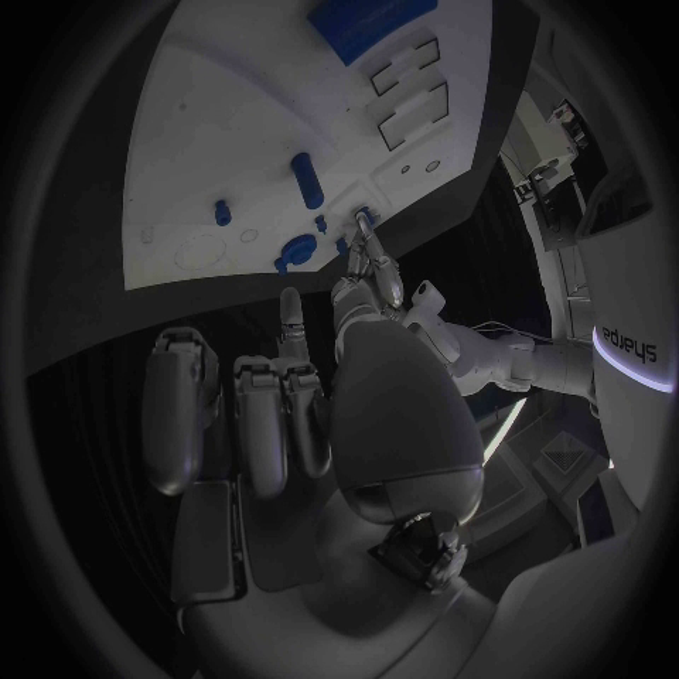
Out of the point at (304, 246) and the point at (201, 159), which is closer in?
a. the point at (304, 246)
b. the point at (201, 159)
b. the point at (201, 159)
Depth of the point at (184, 252) from the viewer?
a. 17 centimetres
b. 9 centimetres
a. 17 centimetres
the point at (401, 227) or the point at (459, 302) nearer to camera
a. the point at (459, 302)
b. the point at (401, 227)
b. the point at (401, 227)
Can you tell me which is farther away, the point at (210, 198) or the point at (459, 195)?
a. the point at (210, 198)
b. the point at (459, 195)
b. the point at (459, 195)
